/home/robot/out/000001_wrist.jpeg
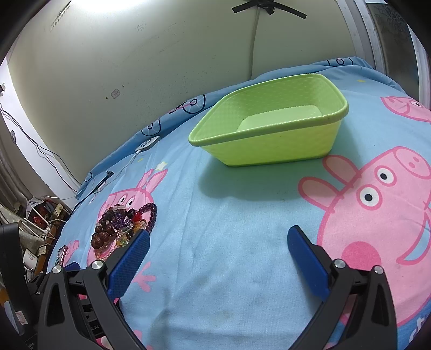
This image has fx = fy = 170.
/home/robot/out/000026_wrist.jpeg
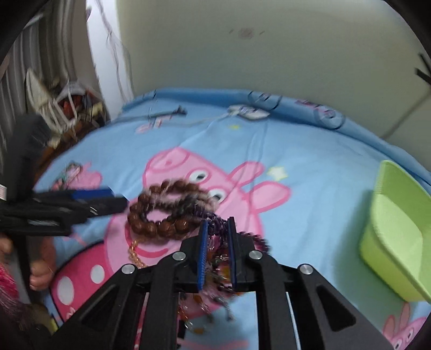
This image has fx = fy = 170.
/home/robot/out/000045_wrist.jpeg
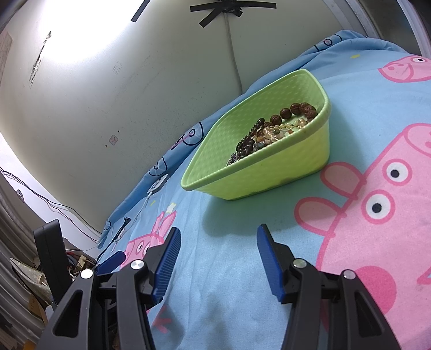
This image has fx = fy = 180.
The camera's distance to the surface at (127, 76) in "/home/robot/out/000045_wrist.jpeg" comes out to 15.2in.
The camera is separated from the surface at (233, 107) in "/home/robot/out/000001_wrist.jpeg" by 10.4in.
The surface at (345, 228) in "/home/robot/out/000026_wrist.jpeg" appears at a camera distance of 5.6in.
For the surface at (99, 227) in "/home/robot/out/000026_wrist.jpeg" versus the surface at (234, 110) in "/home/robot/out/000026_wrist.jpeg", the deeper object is the surface at (234, 110) in "/home/robot/out/000026_wrist.jpeg".
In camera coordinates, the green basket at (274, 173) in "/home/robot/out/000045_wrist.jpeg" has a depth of 5.6in.
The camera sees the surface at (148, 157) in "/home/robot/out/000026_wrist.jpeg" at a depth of 10.7in.
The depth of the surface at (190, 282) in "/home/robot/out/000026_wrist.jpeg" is 2.5in.
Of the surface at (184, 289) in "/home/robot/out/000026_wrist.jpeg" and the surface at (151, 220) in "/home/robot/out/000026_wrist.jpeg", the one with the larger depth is the surface at (151, 220) in "/home/robot/out/000026_wrist.jpeg".
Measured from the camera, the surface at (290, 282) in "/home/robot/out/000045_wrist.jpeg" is 2.5in away.
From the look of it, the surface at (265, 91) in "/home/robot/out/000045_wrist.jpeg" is 9.4in from the camera.
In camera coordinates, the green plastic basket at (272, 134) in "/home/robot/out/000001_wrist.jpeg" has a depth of 5.0in.
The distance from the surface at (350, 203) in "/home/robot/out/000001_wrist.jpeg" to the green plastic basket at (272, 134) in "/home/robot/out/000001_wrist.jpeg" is 3.4in.
